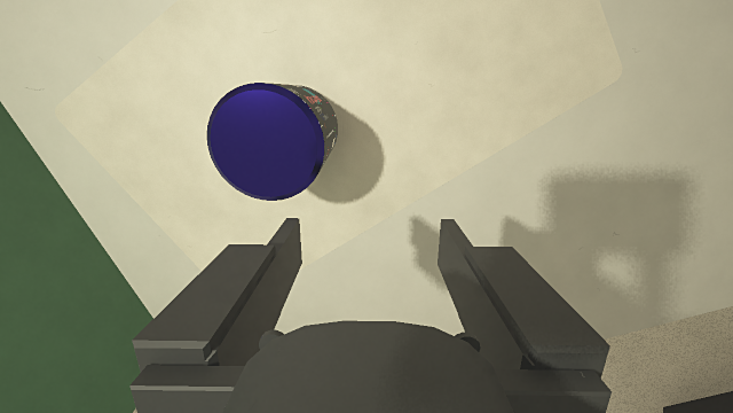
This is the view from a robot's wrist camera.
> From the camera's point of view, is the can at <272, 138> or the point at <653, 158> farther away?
point at <653, 158>
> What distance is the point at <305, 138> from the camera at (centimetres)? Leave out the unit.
20
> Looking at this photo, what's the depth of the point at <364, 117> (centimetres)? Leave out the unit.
30
